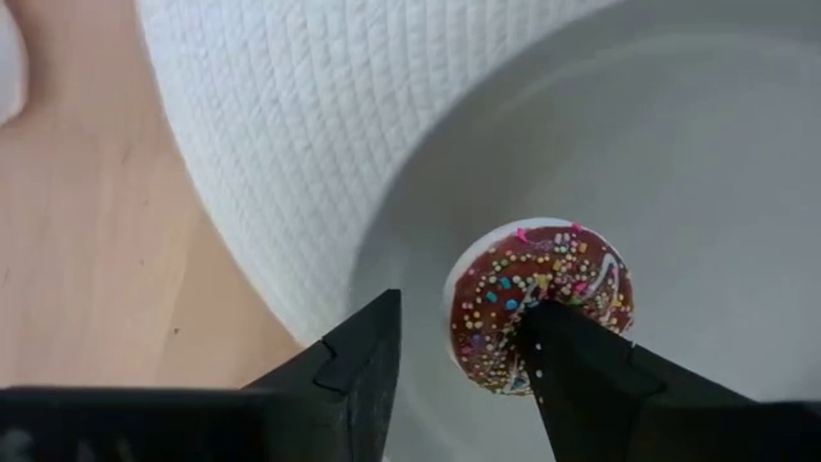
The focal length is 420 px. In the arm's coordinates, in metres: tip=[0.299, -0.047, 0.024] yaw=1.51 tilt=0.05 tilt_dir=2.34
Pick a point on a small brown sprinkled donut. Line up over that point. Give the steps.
Small brown sprinkled donut: pixel (493, 298)
Going straight down, the gripper lands at: (452, 307)
Gap right in the picture ≈ 0.007 m
Gap up in the picture ≈ 0.009 m
Picture right, in the arm's axes = (cos(yaw), sin(yaw)) = (cos(1.51), sin(1.51)) = (0.061, 0.998)
Picture up, in the arm's axes = (-sin(yaw), cos(yaw)) = (-0.998, 0.061)
Move = gap right * picture right + gap up * picture up = 0.007 * (0.061, 0.998) + 0.009 * (-0.998, 0.061) = (-0.009, 0.008) m
New position = tip + move = (0.299, -0.047) + (-0.009, 0.008) = (0.290, -0.039) m
Length of the move = sqrt((-0.009)^2 + 0.008^2) = 0.012 m
Lined up before the move (within 0.02 m)? 0.012 < 0.02, so yes
